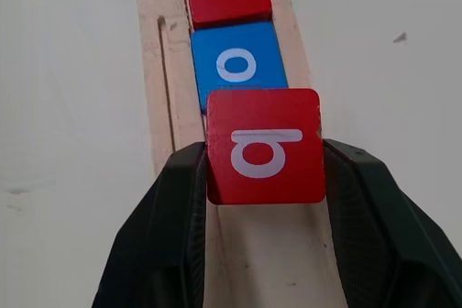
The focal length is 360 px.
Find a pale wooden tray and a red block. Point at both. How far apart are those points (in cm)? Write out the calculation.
Pale wooden tray: pixel (273, 288), depth ≈ 10.8 cm
Red block: pixel (265, 147), depth ≈ 9.6 cm
Gap in the image plane ≈ 4.4 cm
Depth gap = 10.8 - 9.6 = 1.2 cm
Straight-line distance = sqrt(gap in the image plane^2 + depth gap^2) = sqrt(4.4^2 + 1.2^2) = 4.6 cm
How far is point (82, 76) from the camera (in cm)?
14.5
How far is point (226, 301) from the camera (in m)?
0.11
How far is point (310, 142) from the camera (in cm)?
9.7
